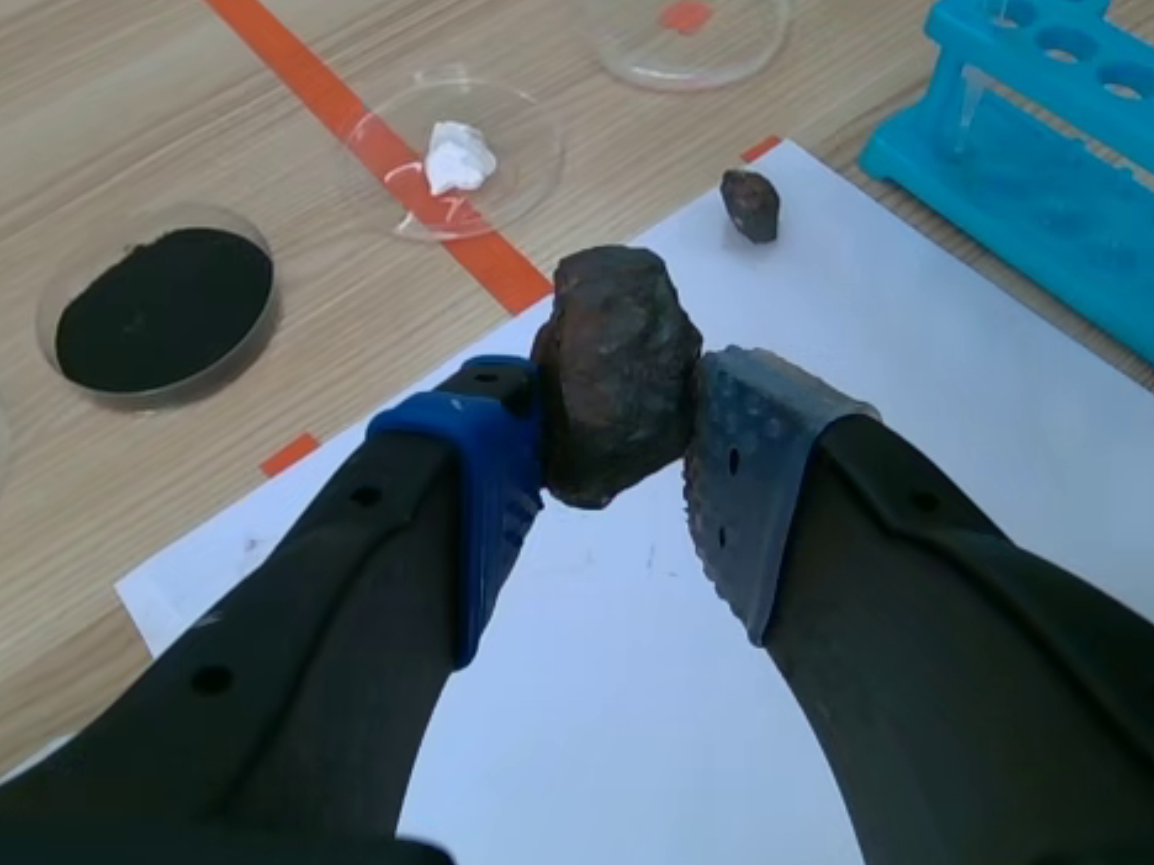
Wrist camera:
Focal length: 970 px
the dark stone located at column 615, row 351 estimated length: 3.6 cm
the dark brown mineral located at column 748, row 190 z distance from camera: 34.5 cm
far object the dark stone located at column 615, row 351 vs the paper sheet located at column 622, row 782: the paper sheet
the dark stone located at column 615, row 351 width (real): 2.2 cm
